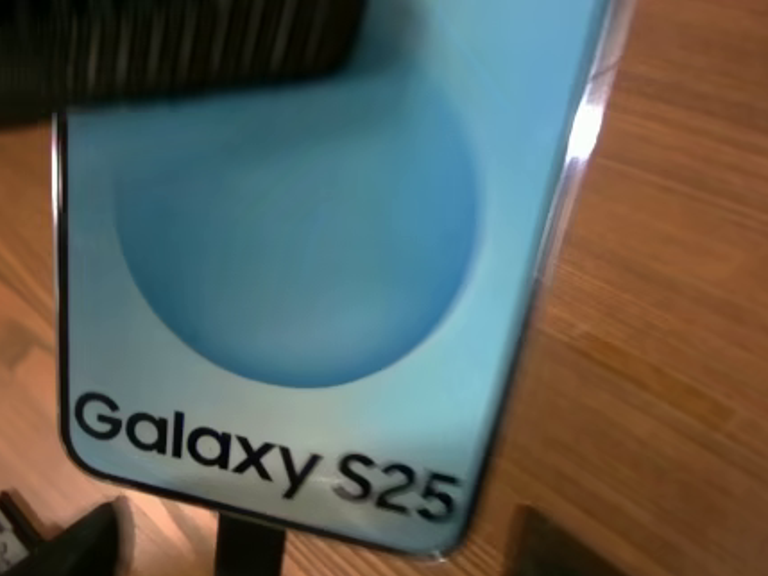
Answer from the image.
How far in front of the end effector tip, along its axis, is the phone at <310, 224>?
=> 7 mm
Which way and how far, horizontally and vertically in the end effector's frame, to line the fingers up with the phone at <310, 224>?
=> left by 1 mm / up by 49 mm
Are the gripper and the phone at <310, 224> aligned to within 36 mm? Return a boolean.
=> false
